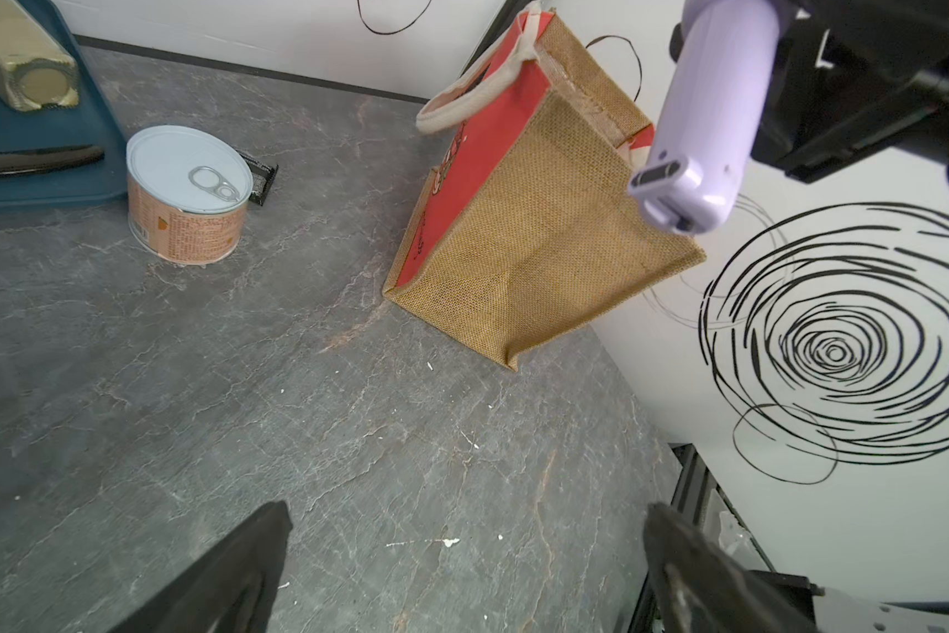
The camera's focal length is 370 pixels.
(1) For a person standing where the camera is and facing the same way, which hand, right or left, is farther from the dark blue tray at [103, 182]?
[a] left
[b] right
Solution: [b]
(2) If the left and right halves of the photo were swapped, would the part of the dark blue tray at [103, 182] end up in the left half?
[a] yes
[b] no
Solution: [b]
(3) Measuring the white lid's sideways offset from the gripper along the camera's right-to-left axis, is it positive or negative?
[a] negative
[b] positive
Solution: [b]
